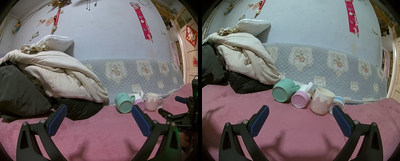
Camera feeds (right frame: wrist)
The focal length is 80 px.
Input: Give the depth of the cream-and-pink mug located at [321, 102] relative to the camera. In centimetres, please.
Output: 26.7 centimetres
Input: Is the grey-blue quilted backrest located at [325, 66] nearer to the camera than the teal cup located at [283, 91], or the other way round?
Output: The teal cup
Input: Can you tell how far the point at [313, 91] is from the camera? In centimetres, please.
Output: 33.7 centimetres
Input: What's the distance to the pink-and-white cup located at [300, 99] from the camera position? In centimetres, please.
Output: 29.4 centimetres
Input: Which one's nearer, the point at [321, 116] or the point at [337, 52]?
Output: The point at [321, 116]
